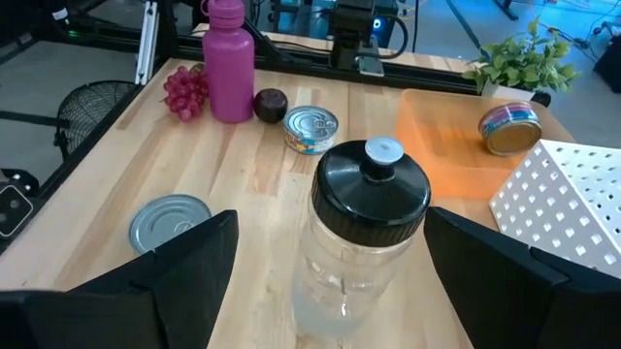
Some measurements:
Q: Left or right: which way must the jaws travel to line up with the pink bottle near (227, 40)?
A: Left
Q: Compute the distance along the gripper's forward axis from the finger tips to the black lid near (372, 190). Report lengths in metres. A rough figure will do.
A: 0.06 m
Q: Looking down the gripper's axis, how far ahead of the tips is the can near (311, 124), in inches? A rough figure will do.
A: 15 in
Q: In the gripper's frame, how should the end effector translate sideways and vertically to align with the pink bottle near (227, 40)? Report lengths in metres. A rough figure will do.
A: 0.12 m to the left, 0.07 m up
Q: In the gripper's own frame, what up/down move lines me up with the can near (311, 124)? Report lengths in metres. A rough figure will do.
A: 0.05 m down
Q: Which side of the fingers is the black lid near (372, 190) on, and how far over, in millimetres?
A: 22 mm to the right
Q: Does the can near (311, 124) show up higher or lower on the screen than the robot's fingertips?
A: Higher
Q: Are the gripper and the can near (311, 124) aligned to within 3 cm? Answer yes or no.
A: No
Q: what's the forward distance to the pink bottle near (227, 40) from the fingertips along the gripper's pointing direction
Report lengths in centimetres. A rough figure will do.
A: 37 cm
